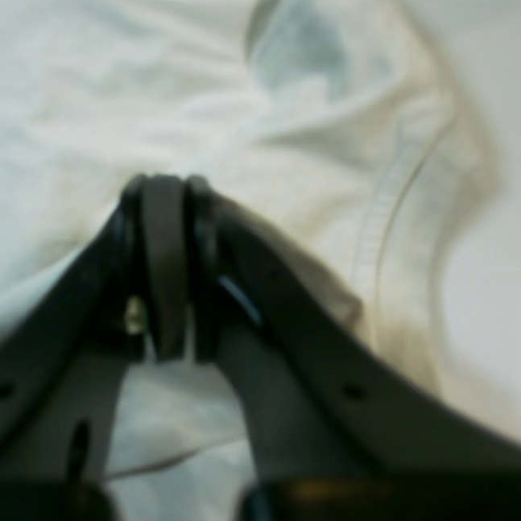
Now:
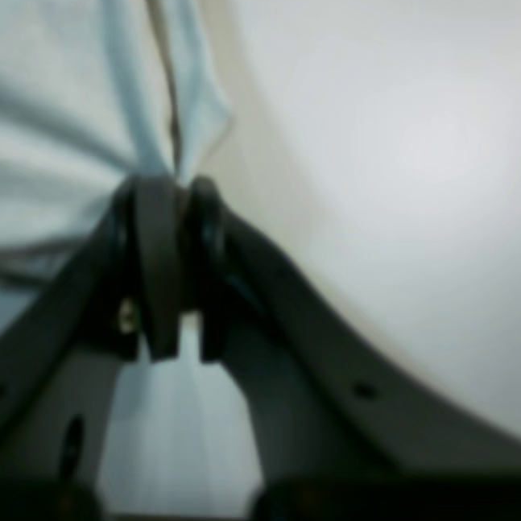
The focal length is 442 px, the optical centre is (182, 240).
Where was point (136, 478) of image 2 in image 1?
out of view
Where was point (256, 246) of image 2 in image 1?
on the gripper
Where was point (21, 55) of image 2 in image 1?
out of view
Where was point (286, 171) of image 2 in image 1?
out of view
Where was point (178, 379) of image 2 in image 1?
out of view
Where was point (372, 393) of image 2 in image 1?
on the gripper
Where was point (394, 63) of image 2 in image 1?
out of view
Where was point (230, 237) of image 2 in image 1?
on the gripper
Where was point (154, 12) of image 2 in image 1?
out of view
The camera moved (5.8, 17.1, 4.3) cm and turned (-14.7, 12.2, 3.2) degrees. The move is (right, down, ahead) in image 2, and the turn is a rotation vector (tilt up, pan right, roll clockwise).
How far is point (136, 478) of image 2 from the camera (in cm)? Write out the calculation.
Same point in image 1: out of view, so can't triangulate
Depth ≈ 13.9 cm
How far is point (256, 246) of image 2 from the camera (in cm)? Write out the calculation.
Same point in image 1: it moves with the camera, so can't triangulate
Depth ≈ 9.3 cm
